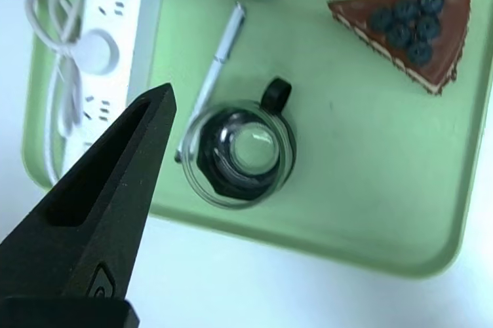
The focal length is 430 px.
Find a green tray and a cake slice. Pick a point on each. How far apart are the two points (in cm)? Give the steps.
Green tray: at (366, 209), depth ≈ 32.2 cm
Cake slice: at (408, 21), depth ≈ 27.1 cm
Offset across the image ≈ 13.2 cm
Depth offset = 32.2 - 27.1 = 5.1 cm
Total distance = sqrt(offset across the image^2 + depth offset^2) = sqrt(13.2^2 + 5.1^2) = 14.2 cm
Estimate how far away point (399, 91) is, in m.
0.316
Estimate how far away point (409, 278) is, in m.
0.315
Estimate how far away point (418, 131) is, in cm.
31.3
